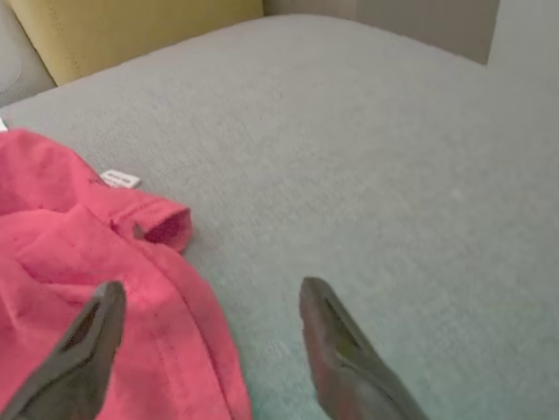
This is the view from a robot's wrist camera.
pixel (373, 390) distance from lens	79 mm
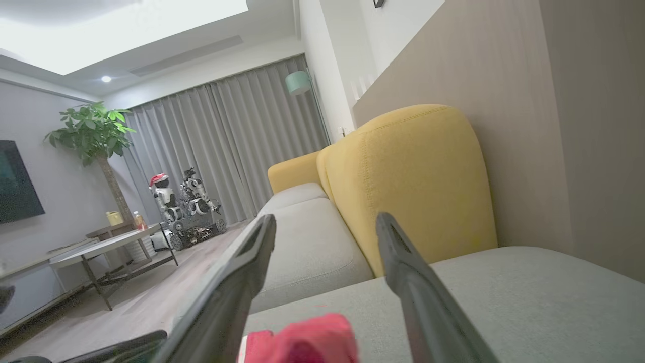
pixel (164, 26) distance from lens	2565 mm
